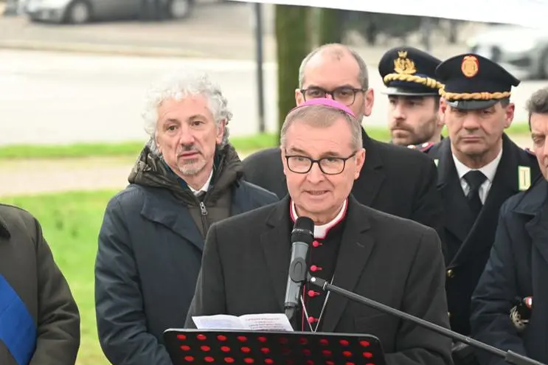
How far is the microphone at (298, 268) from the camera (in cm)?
691.4
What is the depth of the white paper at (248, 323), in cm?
721.1
